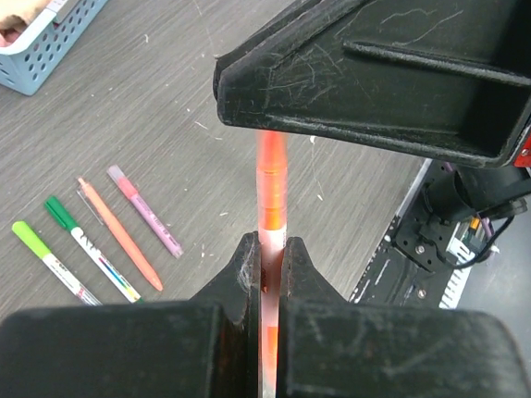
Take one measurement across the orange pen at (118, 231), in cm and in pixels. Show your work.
Actual size ≈ 14.3 cm
Endpoints: (79, 177), (161, 290)
Apparent size = √((161 − 79)² + (290 − 177)²) = 140 px
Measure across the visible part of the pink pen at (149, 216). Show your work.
Actual size ≈ 12.0 cm
Endpoints: (110, 166), (180, 255)
Apparent size = √((180 − 110)² + (255 − 166)²) = 113 px
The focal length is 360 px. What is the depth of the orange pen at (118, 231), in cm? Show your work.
Distance from the camera = focal length × actual size ÷ apparent size = 360 × 14.3 ÷ 140 = 36.8 cm
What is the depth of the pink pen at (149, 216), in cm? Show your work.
Distance from the camera = focal length × actual size ÷ apparent size = 360 × 12.0 ÷ 113 = 38.2 cm
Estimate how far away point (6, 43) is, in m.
0.33
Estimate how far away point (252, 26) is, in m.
0.51
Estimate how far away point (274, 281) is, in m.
0.12
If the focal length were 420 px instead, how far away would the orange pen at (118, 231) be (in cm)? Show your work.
Distance from the camera = focal length × actual size ÷ apparent size = 420 × 14.3 ÷ 140 = 42.9 cm
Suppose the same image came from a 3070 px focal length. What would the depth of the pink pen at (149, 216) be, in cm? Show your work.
Distance from the camera = focal length × actual size ÷ apparent size = 3070 × 12.0 ÷ 113 = 326.0 cm
